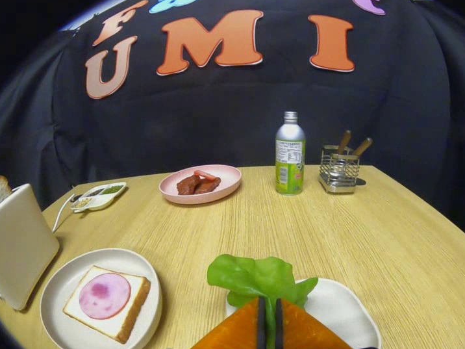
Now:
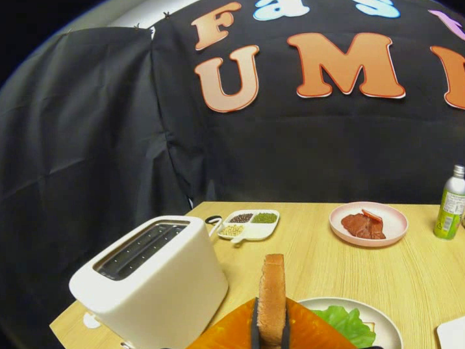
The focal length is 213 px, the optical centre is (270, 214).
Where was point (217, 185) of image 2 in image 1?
[98, 169]
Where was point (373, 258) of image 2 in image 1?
[190, 216]
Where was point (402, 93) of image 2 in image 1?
[258, 60]
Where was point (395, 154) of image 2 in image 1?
[248, 118]
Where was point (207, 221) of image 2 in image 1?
[74, 201]
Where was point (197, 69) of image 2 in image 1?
[87, 62]
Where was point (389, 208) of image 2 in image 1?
[230, 169]
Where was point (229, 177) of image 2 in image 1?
[103, 160]
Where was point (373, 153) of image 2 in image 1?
[224, 120]
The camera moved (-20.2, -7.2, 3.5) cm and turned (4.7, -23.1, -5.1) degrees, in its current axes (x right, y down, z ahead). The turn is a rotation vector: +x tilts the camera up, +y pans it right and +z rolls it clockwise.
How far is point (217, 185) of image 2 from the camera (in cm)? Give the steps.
In image 1: (98, 169)
Lens distortion: too large to triangulate
Estimated depth ≈ 97.7 cm
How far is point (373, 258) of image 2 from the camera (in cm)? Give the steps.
In image 1: (190, 216)
Lens distortion: too large to triangulate
Estimated depth ≈ 38.9 cm
